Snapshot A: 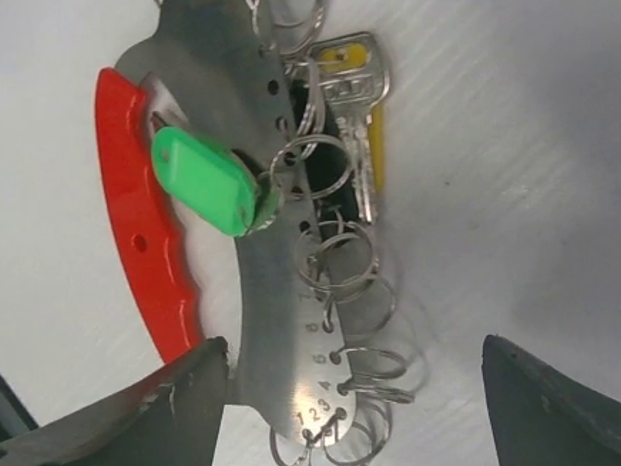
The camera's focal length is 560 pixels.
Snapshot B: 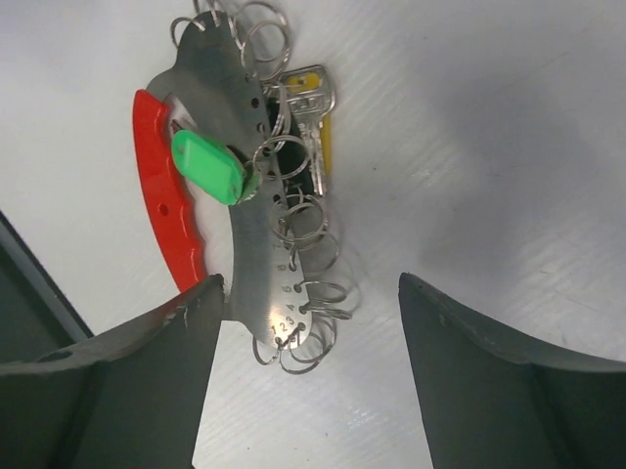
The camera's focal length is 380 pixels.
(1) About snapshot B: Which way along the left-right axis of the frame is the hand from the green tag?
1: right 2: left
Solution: 1
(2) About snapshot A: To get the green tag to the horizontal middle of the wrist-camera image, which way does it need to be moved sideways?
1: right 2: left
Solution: 1
